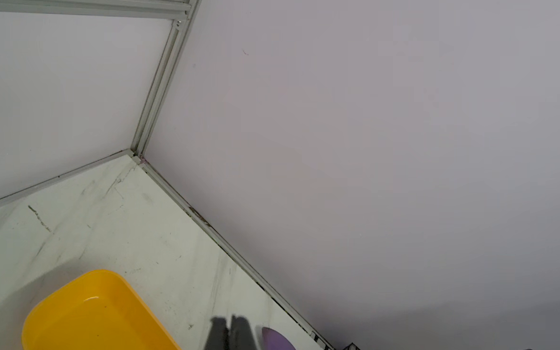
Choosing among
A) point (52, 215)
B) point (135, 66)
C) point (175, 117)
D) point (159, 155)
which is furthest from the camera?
point (159, 155)

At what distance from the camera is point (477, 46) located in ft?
1.730

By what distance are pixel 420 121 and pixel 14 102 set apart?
0.686 meters

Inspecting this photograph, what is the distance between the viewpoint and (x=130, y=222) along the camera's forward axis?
26.80 inches

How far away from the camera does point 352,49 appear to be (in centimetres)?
59.0

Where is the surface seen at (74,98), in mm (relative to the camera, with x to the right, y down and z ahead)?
(-403, -141, 568)

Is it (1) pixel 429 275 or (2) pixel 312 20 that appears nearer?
(2) pixel 312 20

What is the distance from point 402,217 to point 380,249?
0.085 metres

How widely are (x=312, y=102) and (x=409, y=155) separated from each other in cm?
20.0

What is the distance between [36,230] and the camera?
0.551 m

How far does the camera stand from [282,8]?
605 mm

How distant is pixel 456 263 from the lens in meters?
0.660

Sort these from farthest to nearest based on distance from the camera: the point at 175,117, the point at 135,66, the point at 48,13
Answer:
the point at 175,117
the point at 135,66
the point at 48,13

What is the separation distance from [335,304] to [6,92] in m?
0.773

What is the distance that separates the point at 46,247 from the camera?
1.779 ft

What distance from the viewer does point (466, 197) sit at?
612 mm

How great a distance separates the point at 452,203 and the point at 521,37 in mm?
263

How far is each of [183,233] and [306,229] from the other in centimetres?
28.8

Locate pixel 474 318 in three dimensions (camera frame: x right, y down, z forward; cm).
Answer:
(35.8, 24.9, 68.6)

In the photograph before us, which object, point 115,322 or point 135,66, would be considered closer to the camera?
point 115,322

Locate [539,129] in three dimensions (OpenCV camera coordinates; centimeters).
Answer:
(38.0, -6.7, 54.0)

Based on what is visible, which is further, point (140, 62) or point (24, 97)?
point (140, 62)

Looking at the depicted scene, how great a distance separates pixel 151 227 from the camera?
705 millimetres
